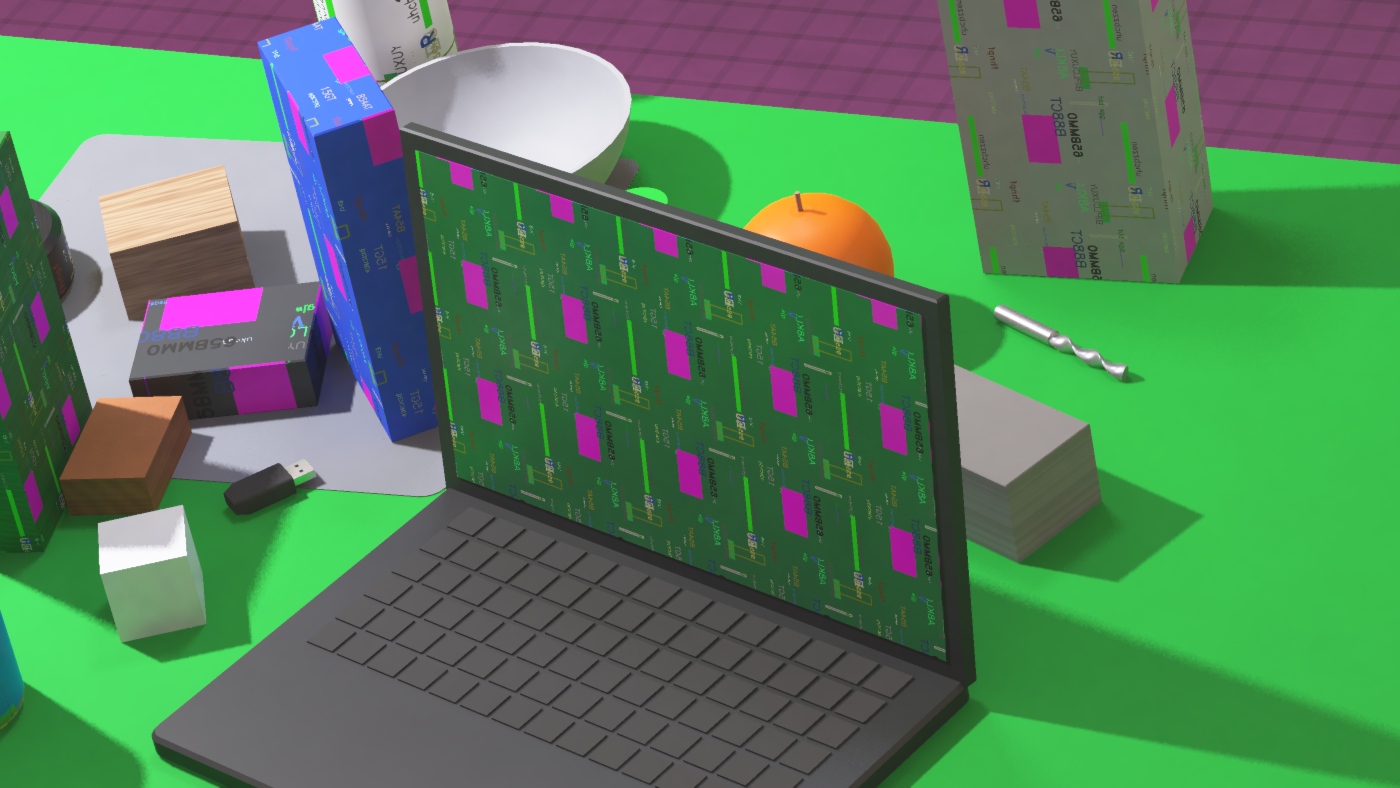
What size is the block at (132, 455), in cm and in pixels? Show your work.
True size ≈ 5.3 cm
Edges: (70, 457), (181, 454)
Apparent size = sqrt((181 - 70)^2 + (457 - 454)^2) = 111 px
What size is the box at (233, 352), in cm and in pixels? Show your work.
True size ≈ 9.6 cm
Edges: (133, 364), (330, 342)
Apparent size = sqrt((330 - 133)^2 + (364 - 342)^2) = 198 px
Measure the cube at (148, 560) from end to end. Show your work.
True size ≈ 5.6 cm
Edges: (138, 514), (164, 632)
Apparent size = sqrt((164 - 138)^2 + (632 - 514)^2) = 121 px
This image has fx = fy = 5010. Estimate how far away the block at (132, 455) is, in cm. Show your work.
Distance = focal length * true size / apparent size = 5010 * 5.3 / 111 = 239.2 cm
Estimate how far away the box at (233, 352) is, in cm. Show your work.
Distance = focal length * true size / apparent size = 5010 * 9.6 / 198 = 242.9 cm
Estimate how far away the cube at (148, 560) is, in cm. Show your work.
Distance = focal length * true size / apparent size = 5010 * 5.6 / 121 = 231.9 cm
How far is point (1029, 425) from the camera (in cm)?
223.9
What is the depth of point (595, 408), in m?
2.234
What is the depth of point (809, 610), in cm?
219.6
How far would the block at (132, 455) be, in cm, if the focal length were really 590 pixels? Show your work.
Distance = focal length * true size / apparent size = 590 * 5.3 / 111 = 28.2 cm
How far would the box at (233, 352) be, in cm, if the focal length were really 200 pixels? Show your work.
Distance = focal length * true size / apparent size = 200 * 9.6 / 198 = 9.7 cm
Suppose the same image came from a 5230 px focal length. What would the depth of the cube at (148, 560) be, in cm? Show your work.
Distance = focal length * true size / apparent size = 5230 * 5.6 / 121 = 242.0 cm
